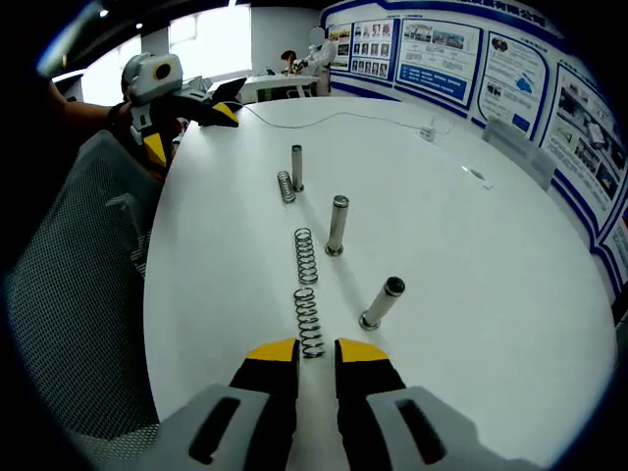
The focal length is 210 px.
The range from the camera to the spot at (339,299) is 15.9 centimeters.
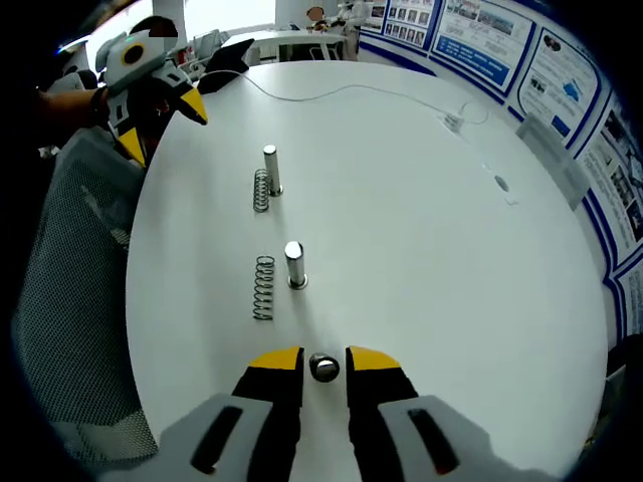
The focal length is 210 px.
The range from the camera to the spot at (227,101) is 33.7 centimeters.
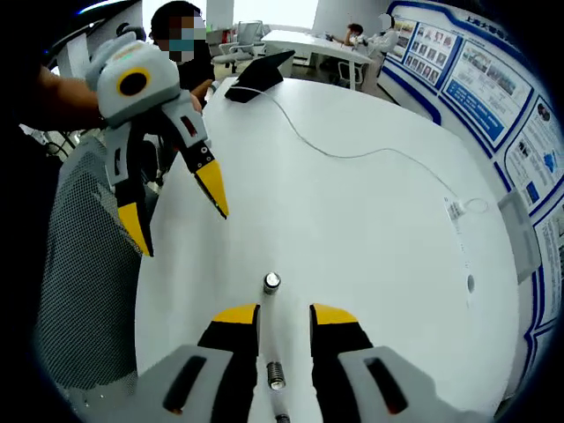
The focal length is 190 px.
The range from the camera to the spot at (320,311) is 9.1 centimeters.
